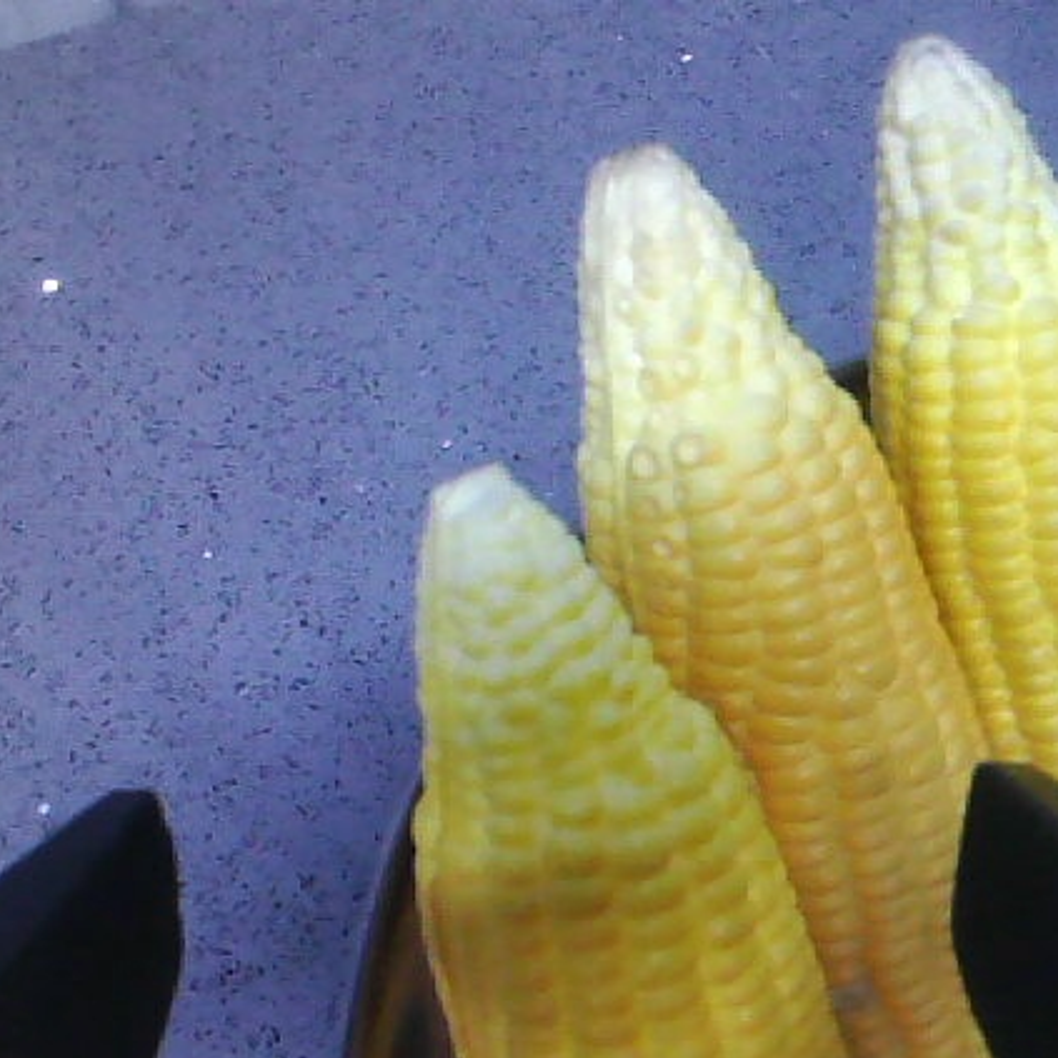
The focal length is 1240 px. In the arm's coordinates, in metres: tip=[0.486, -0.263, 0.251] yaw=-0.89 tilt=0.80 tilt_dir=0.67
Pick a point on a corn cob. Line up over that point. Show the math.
Corn cob: pixel (629, 974)
Where the gripper would land: (561, 877)
Gap right in the picture ~ 0.007 m
Gap up in the picture ~ -0.008 m
Picture right, in the arm's axes = (cos(yaw), sin(yaw)) = (cos(-0.89), sin(-0.89)) = (0.629, -0.777)
Picture up, in the arm's axes = (-sin(yaw), cos(yaw)) = (0.777, 0.629)
Move = gap right * picture right + gap up * picture up = 0.007 * (0.629, -0.777) + (-0.008) * (0.777, 0.629) = (-0.002, -0.010) m
New position = tip + move = (0.486, -0.263) + (-0.002, -0.010) = (0.484, -0.273) m
Length of the move = sqrt((-0.002)**2 + (-0.010)**2) = 0.010 m
Lined up before the move (within 0.02 m)? 0.010 < 0.02, so yes
